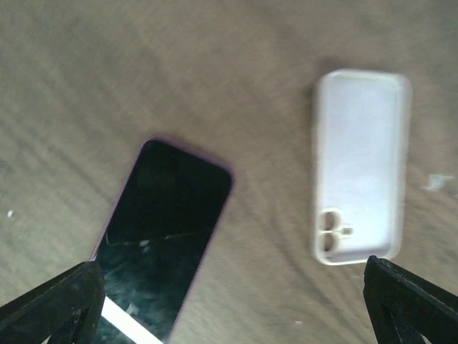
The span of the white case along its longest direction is 161 millimetres.
